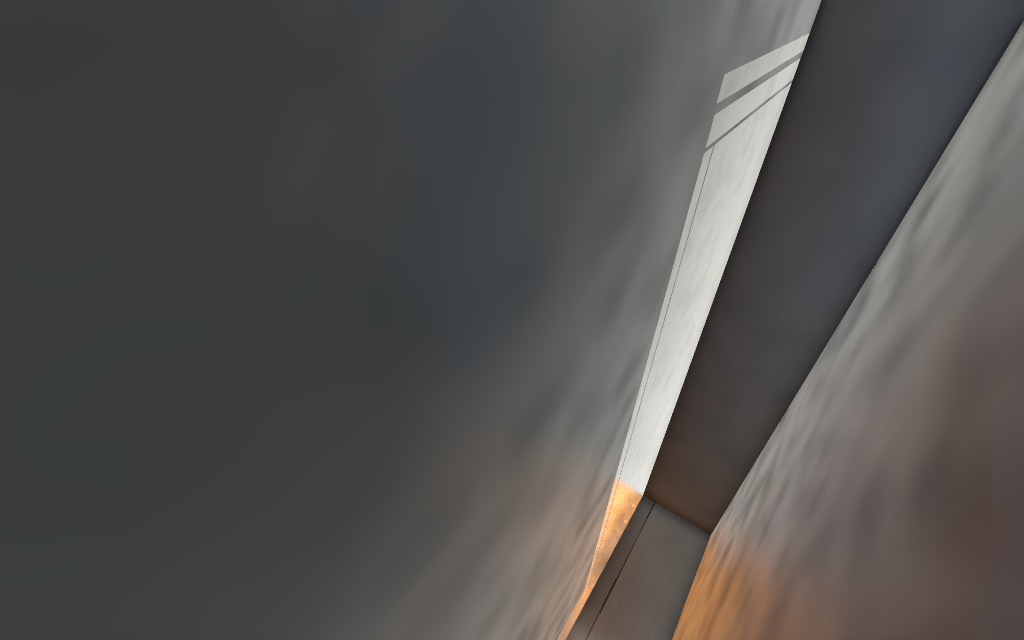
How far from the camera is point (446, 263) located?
86 mm

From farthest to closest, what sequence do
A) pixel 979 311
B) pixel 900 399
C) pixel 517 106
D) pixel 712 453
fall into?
1. pixel 712 453
2. pixel 900 399
3. pixel 979 311
4. pixel 517 106

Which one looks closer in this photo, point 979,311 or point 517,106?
point 517,106

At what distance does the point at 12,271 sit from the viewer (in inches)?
1.50

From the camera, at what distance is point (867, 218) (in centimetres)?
38.6

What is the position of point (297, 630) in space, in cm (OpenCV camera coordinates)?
(-4.5, 6.6, 9.2)

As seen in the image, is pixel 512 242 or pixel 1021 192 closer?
pixel 512 242

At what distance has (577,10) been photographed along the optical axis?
90 millimetres

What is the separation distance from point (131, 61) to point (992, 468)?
0.634ft

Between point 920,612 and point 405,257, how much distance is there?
166 millimetres

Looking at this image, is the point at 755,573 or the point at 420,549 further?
the point at 755,573

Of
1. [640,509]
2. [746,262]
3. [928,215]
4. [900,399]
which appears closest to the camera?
[900,399]

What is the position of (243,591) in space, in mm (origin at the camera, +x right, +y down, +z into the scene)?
(-46, 47, 75)

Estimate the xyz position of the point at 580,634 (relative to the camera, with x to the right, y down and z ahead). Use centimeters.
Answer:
(9.7, 44.5, 61.4)

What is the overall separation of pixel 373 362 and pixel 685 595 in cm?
76.0

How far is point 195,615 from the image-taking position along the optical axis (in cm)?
6.9

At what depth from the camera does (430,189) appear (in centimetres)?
7.5

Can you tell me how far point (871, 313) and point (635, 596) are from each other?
1.763 feet

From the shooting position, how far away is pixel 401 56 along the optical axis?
6.1 cm

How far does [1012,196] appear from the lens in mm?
182

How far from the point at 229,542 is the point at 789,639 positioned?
0.24 m

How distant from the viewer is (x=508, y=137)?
0.09 meters

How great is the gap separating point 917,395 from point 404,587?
217 mm
